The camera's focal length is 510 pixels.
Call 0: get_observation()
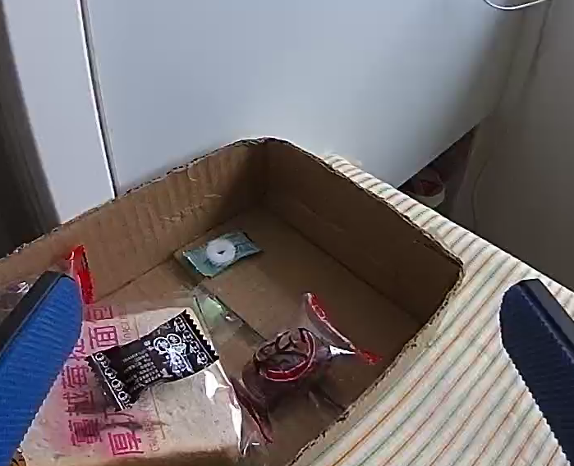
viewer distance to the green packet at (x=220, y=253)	0.321m
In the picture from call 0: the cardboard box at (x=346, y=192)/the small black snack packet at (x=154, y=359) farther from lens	the cardboard box
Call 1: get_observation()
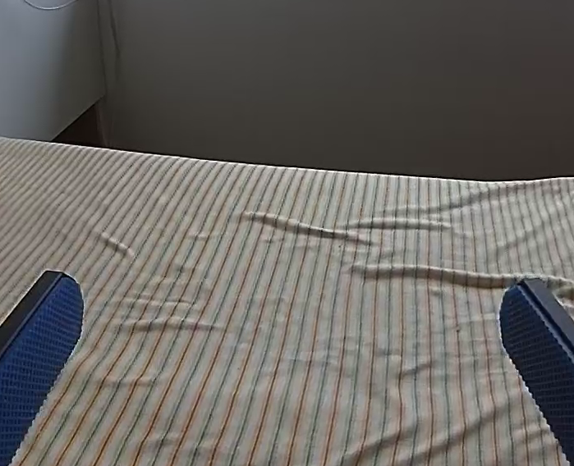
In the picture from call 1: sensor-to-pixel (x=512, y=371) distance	0.283m
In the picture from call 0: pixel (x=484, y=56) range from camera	0.577m
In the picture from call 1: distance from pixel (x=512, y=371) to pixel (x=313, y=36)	0.645m
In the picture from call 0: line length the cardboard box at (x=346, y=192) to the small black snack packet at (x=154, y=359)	0.152m
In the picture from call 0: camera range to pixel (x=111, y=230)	0.281m
